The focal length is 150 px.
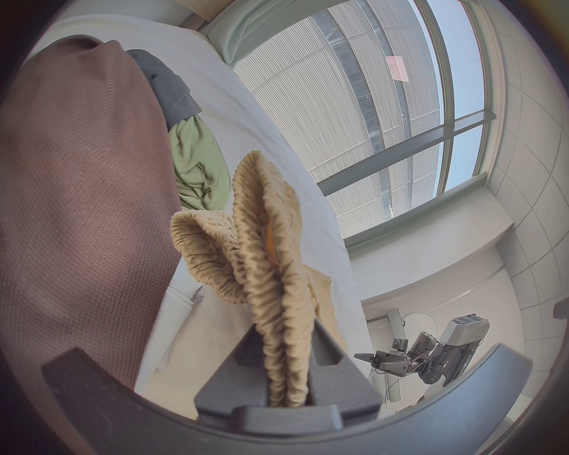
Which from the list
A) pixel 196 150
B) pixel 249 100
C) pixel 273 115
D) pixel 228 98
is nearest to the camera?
pixel 196 150

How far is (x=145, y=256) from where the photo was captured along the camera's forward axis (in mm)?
87

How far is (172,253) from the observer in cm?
11.6

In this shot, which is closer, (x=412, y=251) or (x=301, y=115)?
(x=301, y=115)

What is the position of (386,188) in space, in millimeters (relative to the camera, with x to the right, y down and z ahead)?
(1220, -464, 1590)

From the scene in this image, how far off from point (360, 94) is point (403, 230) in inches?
69.84

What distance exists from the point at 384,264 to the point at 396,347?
1.862 meters

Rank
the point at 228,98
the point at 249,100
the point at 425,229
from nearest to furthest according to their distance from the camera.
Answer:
the point at 228,98 → the point at 249,100 → the point at 425,229

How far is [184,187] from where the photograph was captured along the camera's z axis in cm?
15.4

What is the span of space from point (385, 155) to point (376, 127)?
0.289 metres

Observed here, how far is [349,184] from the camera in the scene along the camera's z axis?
1.433 meters

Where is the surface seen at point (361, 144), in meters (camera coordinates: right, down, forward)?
(0.721, -0.781, 1.230)

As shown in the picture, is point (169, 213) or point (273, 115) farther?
point (273, 115)

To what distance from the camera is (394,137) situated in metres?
1.164

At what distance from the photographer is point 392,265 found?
1730mm

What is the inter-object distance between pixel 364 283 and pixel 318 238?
5.615 feet

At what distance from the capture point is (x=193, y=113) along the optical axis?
16.1 cm

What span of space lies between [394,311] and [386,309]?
225 mm

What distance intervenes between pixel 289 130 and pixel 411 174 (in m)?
1.498

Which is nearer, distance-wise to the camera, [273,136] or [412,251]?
[273,136]

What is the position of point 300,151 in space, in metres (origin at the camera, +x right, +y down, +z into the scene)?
(0.138, -0.676, 1.266)

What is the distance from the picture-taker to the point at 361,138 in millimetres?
1185

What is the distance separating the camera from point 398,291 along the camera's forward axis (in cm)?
171.8
